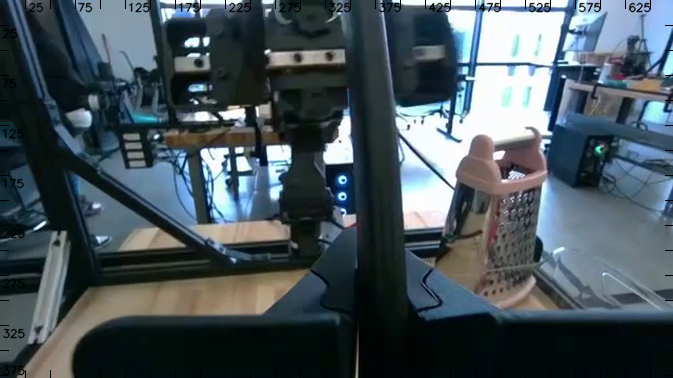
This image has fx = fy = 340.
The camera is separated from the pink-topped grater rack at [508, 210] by 44.1 centimetres.
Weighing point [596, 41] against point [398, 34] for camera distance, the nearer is point [398, 34].
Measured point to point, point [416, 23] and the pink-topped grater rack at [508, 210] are 31.1 centimetres apart.
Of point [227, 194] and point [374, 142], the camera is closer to point [374, 142].
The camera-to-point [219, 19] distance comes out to 19.5 centimetres.
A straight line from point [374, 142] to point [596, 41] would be 445.4 centimetres long.
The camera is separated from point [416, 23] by 22.1 centimetres.
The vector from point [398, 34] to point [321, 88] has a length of 5.9 centimetres.
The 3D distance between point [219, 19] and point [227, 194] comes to 264.5 centimetres.
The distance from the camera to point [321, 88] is 22.8 centimetres.
